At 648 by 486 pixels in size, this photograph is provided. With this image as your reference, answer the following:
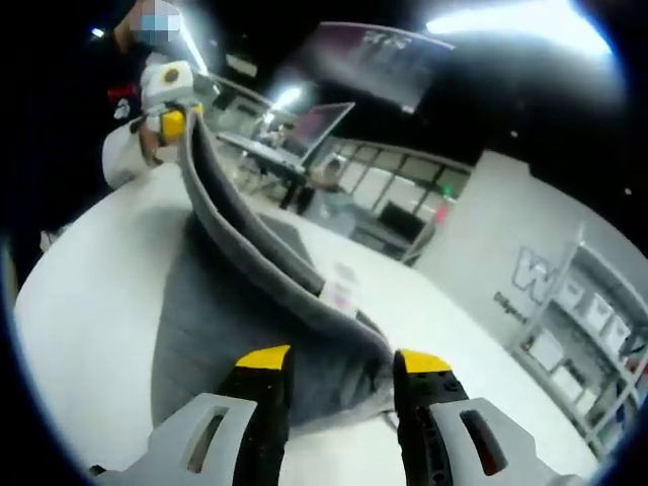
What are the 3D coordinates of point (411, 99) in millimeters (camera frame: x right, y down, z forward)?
(198, -416, 454)

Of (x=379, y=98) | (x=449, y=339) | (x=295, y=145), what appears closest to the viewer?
(x=449, y=339)

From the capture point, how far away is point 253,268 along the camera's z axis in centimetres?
13.0

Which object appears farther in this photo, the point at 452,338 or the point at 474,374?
the point at 452,338

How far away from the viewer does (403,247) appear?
269.7 cm

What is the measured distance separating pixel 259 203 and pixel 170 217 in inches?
12.91

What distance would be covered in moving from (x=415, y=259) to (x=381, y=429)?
2836 millimetres

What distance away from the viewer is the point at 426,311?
513 millimetres

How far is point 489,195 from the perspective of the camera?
2.188 metres

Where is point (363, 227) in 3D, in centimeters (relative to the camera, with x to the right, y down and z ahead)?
(26.7, -26.7, 226.8)

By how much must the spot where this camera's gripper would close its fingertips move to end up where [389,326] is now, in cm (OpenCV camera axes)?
(7.0, 6.4, 20.0)

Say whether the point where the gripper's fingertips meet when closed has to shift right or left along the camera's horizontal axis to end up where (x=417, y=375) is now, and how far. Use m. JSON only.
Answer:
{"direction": "right", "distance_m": 0.022}

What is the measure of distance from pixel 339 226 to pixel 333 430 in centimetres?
226.0

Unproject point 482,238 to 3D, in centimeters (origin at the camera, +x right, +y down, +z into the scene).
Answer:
(176.1, -17.2, 222.0)

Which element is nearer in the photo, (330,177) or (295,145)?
(295,145)

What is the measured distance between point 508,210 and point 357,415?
2.871 metres

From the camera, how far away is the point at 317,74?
0.556 meters

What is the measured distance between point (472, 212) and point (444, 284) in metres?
0.991

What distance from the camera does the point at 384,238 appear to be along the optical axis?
8.136ft

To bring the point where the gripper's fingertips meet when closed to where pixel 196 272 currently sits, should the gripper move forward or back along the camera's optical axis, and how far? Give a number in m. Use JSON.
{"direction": "forward", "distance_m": 0.049}

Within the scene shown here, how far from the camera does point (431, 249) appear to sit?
8.683 ft

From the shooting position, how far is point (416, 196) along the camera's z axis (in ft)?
12.730

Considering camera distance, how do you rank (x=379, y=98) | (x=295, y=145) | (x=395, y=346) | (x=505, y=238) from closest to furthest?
(x=395, y=346), (x=379, y=98), (x=295, y=145), (x=505, y=238)

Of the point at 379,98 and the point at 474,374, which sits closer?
the point at 474,374

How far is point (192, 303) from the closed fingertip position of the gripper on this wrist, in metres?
0.135

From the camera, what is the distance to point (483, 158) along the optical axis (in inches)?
89.62

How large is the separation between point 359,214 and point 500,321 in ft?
6.837
